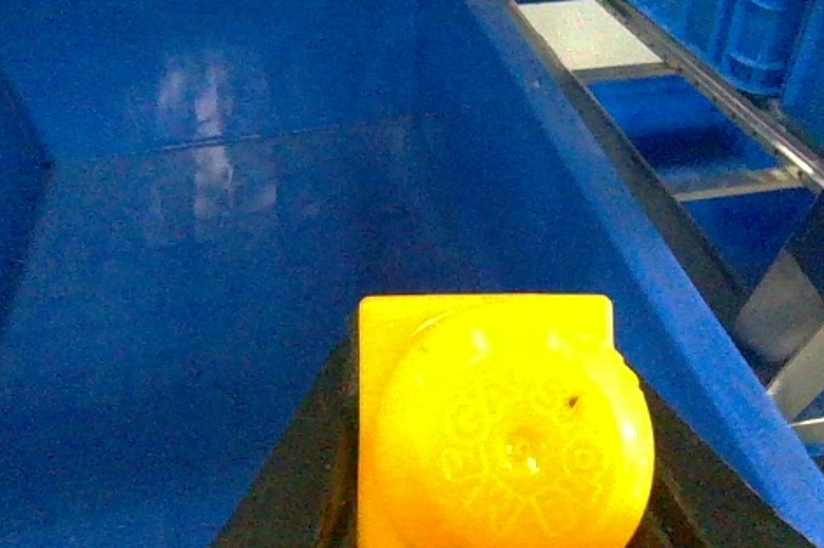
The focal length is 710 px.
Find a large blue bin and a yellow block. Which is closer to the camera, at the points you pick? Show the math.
Large blue bin: pixel (91, 302), depth ≈ 46.5 cm
Yellow block: pixel (503, 459), depth ≈ 6.4 cm
Comparison: 6.4 < 46.5
Closer: yellow block
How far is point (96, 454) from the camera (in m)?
0.383
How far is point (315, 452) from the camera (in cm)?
7.0
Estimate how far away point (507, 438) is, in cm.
6.4
